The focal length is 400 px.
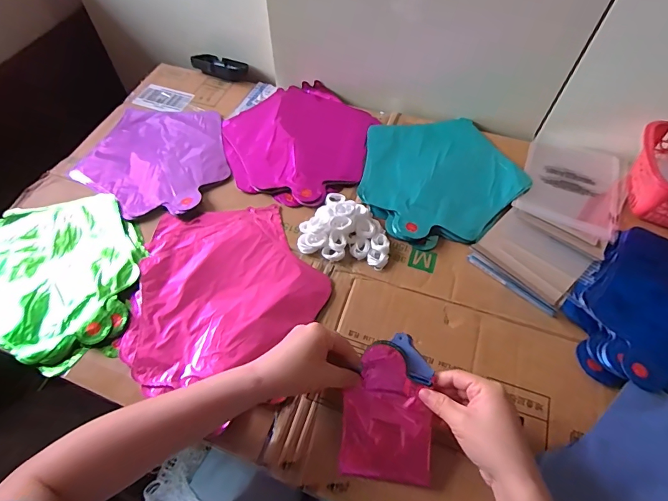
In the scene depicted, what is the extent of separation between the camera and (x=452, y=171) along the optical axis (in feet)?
2.018

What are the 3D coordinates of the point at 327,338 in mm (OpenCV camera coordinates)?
(-8, 89, 405)

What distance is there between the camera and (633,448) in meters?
0.424

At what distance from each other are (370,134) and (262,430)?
1.549 ft

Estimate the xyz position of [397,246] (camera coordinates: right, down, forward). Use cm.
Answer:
(8.4, -0.6, 54.5)

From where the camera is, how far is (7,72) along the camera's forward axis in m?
0.793

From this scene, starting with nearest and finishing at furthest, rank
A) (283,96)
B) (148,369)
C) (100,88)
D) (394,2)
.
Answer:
(148,369)
(394,2)
(283,96)
(100,88)

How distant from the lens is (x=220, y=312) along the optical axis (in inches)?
18.97

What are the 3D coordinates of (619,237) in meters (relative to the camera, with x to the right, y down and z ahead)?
(0.383, -0.017, 0.566)

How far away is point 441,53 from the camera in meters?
0.656

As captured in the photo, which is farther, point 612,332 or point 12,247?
point 12,247

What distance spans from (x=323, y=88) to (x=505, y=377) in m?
0.553

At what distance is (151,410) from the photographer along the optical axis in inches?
13.83

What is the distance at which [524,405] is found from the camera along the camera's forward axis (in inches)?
17.54

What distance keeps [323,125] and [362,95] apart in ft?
0.325

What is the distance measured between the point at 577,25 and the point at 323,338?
0.568 m

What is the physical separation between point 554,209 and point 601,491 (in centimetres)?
34.2

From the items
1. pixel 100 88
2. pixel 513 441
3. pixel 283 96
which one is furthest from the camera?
pixel 100 88

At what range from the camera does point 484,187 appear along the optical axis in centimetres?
60.0

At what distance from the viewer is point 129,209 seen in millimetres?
564

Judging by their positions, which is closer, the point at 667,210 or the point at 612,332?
the point at 612,332

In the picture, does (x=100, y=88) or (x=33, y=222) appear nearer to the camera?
(x=33, y=222)

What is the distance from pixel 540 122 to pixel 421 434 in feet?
1.742
